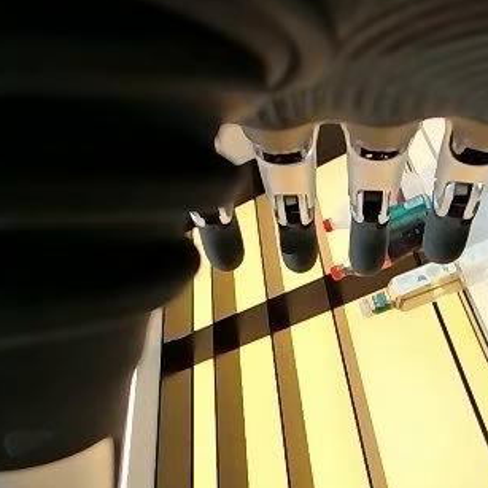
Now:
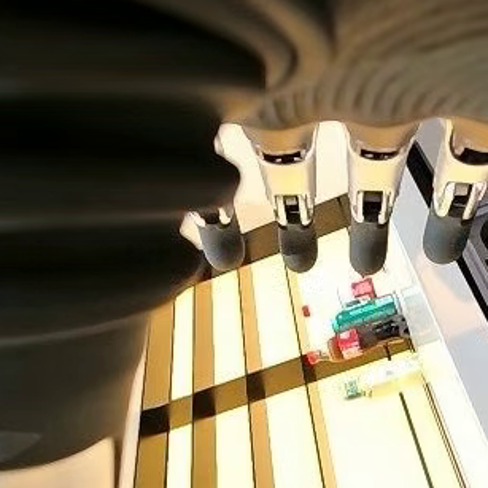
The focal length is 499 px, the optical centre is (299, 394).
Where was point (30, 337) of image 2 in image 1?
on the gripper
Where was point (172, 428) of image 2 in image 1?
[196, 363]
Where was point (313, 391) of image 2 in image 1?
[340, 316]
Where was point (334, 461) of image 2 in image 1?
[364, 381]
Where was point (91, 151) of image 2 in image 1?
on the gripper
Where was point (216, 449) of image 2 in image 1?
[241, 379]
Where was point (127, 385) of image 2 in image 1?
on the gripper
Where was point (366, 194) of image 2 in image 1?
on the gripper
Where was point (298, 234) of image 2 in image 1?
on the gripper
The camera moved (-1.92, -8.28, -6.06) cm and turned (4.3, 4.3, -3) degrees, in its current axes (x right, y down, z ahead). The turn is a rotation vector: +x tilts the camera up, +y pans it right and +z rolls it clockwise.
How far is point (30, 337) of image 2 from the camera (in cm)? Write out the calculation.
Match in image 1: it moves with the camera, so can't triangulate
Depth: about 6.0 cm
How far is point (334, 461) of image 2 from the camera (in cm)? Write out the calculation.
Match in image 1: (364, 381)
Lens distortion: small
Corrected for the turn = (364, 381) rotated by (-4.3, -4.3, 3) degrees = (326, 421)
Disparity in y = 421 - 461 = -40 px
Pixels from centre = 421 - 394 = 27 px
Depth = (focal length * move down - pixels from centre * move ahead) / disparity = (499 * (-8.28) - 27 * (-6.06)) / (-40) = (-4131.72 - (-163.62)) / (-40) = -3968.1 / (-40) = 99.2 cm
